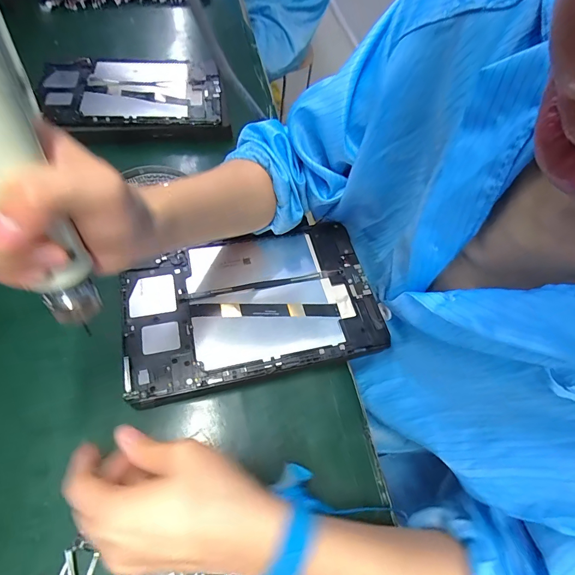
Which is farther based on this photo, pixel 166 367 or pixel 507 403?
pixel 166 367

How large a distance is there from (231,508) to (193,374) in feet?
0.413

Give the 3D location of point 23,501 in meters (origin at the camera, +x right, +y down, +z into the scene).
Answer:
(-0.198, 0.160, 0.266)

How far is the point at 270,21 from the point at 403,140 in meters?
0.954

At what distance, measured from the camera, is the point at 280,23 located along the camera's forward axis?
99.0cm

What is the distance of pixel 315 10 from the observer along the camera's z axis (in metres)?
1.034

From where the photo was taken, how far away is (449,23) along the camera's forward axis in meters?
0.219

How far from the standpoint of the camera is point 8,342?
11.31 inches

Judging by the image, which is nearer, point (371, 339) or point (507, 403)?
point (507, 403)

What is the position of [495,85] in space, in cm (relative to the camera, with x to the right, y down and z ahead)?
(11.2, -10.9, 19.1)

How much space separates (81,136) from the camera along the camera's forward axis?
0.449 meters

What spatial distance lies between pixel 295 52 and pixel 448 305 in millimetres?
1100

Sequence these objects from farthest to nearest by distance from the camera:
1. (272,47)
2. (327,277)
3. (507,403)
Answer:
(272,47) → (327,277) → (507,403)

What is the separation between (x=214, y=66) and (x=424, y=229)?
0.462 metres

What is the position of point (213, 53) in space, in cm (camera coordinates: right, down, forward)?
(-12.2, -38.3, 58.0)

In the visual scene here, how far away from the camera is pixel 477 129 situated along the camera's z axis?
20.8cm

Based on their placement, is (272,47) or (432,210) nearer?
(432,210)

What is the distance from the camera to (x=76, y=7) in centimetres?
62.9

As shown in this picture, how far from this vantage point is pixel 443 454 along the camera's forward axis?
0.791ft

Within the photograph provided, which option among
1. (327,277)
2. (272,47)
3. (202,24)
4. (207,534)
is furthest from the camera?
(272,47)

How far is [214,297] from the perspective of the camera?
0.347 meters

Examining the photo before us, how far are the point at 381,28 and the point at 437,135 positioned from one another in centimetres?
9.7

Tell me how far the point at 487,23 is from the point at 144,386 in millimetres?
346
